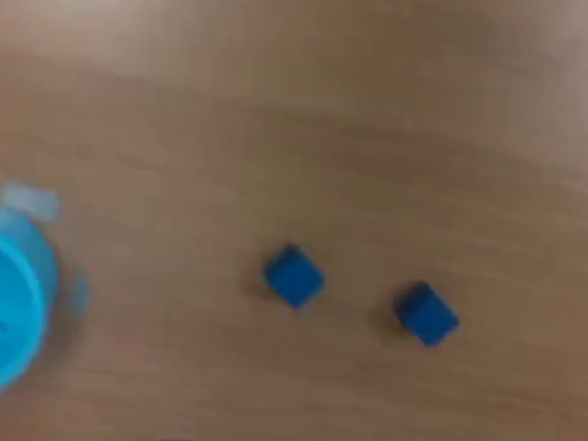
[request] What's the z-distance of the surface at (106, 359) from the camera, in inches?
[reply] about 18.5 inches
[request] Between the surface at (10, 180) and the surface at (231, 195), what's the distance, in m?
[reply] about 0.130 metres
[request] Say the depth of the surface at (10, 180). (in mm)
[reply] about 440 millimetres
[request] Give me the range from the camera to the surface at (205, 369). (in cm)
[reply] about 47.8 centimetres
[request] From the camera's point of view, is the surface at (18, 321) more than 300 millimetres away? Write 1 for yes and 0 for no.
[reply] 1
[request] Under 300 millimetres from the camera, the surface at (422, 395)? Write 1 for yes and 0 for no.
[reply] 0
